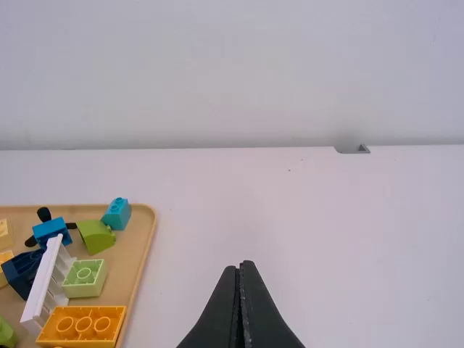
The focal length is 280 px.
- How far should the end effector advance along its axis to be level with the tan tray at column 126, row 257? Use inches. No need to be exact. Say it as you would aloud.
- seven inches
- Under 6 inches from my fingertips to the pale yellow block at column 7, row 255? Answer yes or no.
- no
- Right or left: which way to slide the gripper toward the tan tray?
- left
